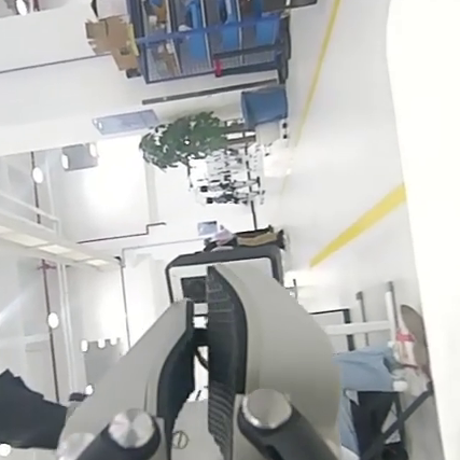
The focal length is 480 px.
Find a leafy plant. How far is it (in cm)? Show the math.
Location: (182, 141)
Opposite edges: (145, 159), (223, 122)
Apparent size = sqrt((223 - 145)^2 + (159 - 122)^2) = 86 px
True size: about 109.9 cm
Distance from the camera = focal length * true size / apparent size = 480 * 109.9 / 86 = 613.4 cm
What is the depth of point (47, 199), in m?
7.490
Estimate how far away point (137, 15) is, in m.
4.759
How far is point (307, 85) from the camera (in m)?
4.411
